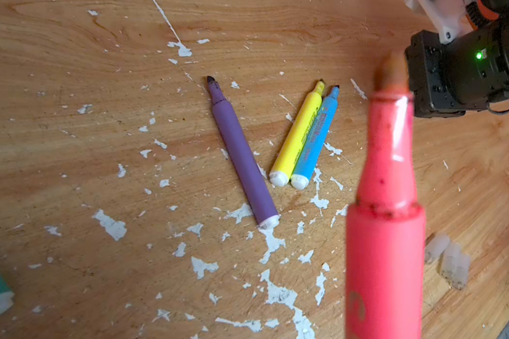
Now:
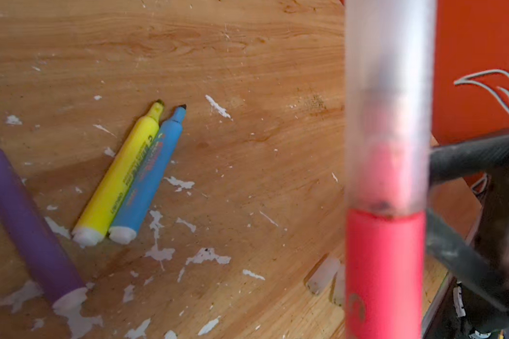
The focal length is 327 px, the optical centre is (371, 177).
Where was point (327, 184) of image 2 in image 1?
[439, 170]
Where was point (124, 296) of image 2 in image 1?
[297, 228]
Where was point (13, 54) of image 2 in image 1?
[234, 35]
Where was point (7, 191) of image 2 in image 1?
[237, 136]
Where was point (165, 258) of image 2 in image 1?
[323, 206]
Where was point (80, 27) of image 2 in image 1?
[271, 16]
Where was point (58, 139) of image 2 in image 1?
[259, 102]
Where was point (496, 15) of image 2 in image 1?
out of view
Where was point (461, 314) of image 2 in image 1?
out of view
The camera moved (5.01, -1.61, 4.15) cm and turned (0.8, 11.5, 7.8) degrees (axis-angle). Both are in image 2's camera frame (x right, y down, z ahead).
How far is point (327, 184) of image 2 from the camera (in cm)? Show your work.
Same point in image 1: (439, 170)
Lens distortion: small
With the camera's turn undone = (439, 170) rotated by (-0.8, -11.5, -7.8) degrees = (371, 170)
Disparity in x = 371 - 327 = 44 px
Pixels from centre = 371 - 371 = 0 px
Depth = (focal length * move right - pixels from centre * move ahead) / disparity = (327 * 5.01 - 0 * 4.15) / 44 = (1638.27 - 0) / 44 = 1638.27 / 44 = 37.2 cm
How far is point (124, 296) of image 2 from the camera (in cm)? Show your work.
Same point in image 1: (297, 228)
Lens distortion: small, but non-square pixels can throw off triangulation
Depth by eye ~ 20.2 cm
